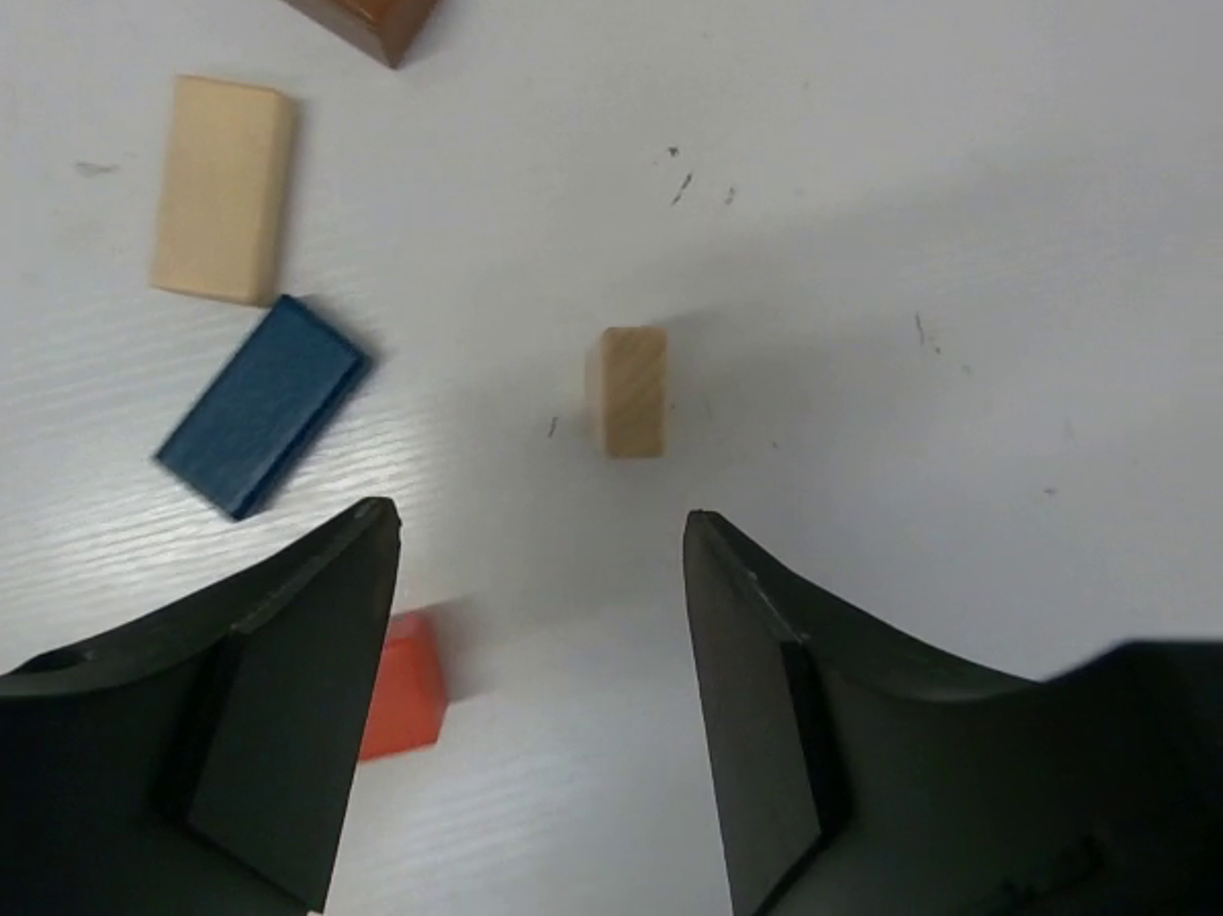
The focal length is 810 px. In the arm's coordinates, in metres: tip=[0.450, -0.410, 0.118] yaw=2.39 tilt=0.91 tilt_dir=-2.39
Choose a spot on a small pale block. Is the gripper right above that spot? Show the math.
Small pale block: at (230, 138)
Going straight down, the gripper lands at: (522, 495)
Offset right in the image ≈ -0.081 m
Offset up in the image ≈ 0.098 m
Image right, in the arm's axes = (cos(yaw), sin(yaw)) = (cos(2.39), sin(2.39)) = (-0.731, 0.683)
Image up, in the arm's axes = (-sin(yaw), cos(yaw)) = (-0.683, -0.731)
Move = offset right × image right + offset up × image up = -0.081 × (-0.731, 0.683) + 0.098 × (-0.683, -0.731) = (-0.008, -0.127) m
Goal = tip + move = (0.450, -0.410) + (-0.008, -0.127) = (0.442, -0.537) m
Length of the move = √((-0.008)² + (-0.127)²) = 0.127 m
Lined up (within 0.02 m)? 0.127 ≥ 0.02, so no
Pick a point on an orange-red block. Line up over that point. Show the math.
Orange-red block: at (408, 710)
Going straight down, the gripper lands at: (522, 495)
Offset right in the image ≈ -0.029 m
Offset up in the image ≈ -0.055 m
Image right, in the arm's axes = (cos(yaw), sin(yaw)) = (cos(2.39), sin(2.39)) = (-0.731, 0.683)
Image up, in the arm's axes = (-sin(yaw), cos(yaw)) = (-0.683, -0.731)
Move = offset right × image right + offset up × image up = -0.029 × (-0.731, 0.683) + (-0.055) × (-0.683, -0.731) = (0.059, 0.020) m
Goal = tip + move = (0.450, -0.410) + (0.059, 0.020) = (0.509, -0.390) m
Length of the move = √(0.059² + 0.020²) = 0.062 m
Already lined up (within 0.02 m)? 0.062 ≥ 0.02, so no
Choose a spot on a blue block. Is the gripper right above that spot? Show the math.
Blue block: at (293, 373)
Going straight down, the gripper lands at: (522, 495)
Offset right in the image ≈ -0.063 m
Offset up in the image ≈ 0.034 m
Image right, in the arm's axes = (cos(yaw), sin(yaw)) = (cos(2.39), sin(2.39)) = (-0.731, 0.683)
Image up, in the arm's axes = (-sin(yaw), cos(yaw)) = (-0.683, -0.731)
Move = offset right × image right + offset up × image up = -0.063 × (-0.731, 0.683) + 0.034 × (-0.683, -0.731) = (0.023, -0.068) m
Goal = tip + move = (0.450, -0.410) + (0.023, -0.068) = (0.473, -0.478) m
Length of the move = √(0.023² + (-0.068)²) = 0.072 m
Lined up (within 0.02 m)? 0.072 ≥ 0.02, so no
